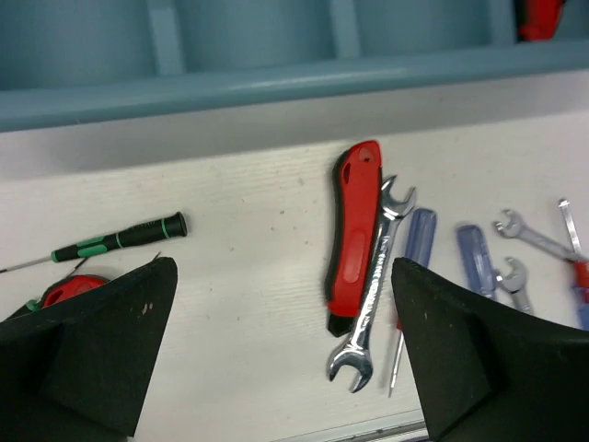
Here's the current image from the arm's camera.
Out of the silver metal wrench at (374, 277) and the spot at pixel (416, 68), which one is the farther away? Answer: Probably the silver metal wrench at (374, 277).
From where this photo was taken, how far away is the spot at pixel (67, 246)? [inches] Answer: About 10.4 in.
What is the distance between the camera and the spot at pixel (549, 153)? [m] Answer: I'd say 0.331 m.
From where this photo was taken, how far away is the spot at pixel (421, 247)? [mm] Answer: The camera is 300 mm from the spot at pixel (421, 247).
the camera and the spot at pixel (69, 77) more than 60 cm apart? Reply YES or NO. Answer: NO
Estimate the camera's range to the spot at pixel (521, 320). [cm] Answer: Close to 8.0 cm.
